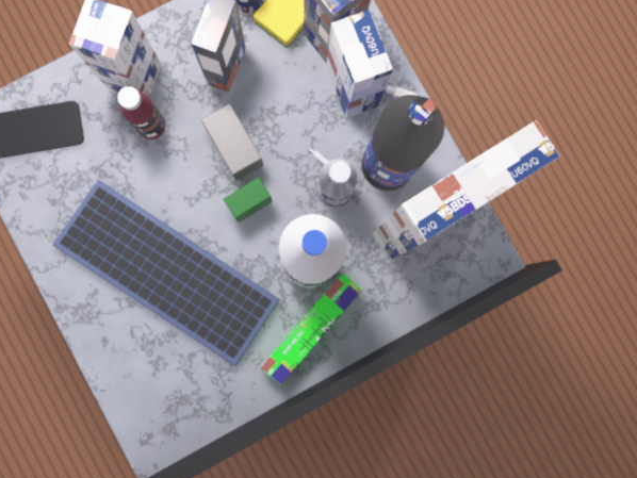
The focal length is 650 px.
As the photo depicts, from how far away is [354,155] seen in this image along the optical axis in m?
1.10

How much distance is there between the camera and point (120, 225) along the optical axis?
3.477ft

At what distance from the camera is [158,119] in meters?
1.04

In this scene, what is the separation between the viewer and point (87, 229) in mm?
1057

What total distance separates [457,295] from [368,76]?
39.1cm

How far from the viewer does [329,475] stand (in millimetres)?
1784

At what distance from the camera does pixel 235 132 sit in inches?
40.99

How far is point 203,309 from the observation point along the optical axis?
3.444 ft

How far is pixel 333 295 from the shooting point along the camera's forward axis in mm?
1038

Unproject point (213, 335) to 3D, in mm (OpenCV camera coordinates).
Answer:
(-169, 156, 1046)

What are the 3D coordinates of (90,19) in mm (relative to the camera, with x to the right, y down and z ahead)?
(-316, -303, 907)

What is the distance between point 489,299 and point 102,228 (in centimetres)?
62.2

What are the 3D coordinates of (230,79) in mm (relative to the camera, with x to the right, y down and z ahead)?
(-145, -264, 1085)

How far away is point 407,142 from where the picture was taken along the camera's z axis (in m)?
0.84
